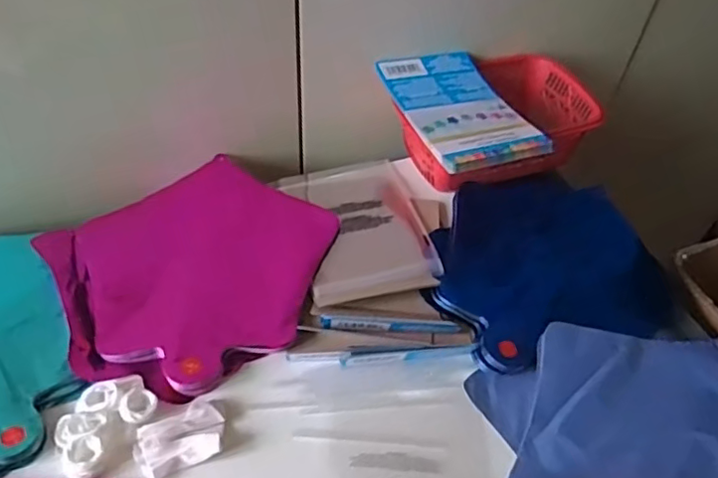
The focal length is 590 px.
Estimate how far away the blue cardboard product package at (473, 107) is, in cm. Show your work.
Edge pixels: (376, 62), (553, 152)
Real size ≈ 20.1 cm
Size in the image = √((553 - 376)² + (152 - 62)²) = 199 px
Distance = focal length × real size / size in the image = 590 × 20.1 / 199 = 59.6 cm
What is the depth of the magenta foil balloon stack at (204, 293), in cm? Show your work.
Edge pixels: (70, 337), (338, 219)
Real size ≈ 26.6 cm
Size in the image = √((338 - 70)² + (337 - 219)²) = 293 px
Distance = focal length × real size / size in the image = 590 × 26.6 / 293 = 53.6 cm
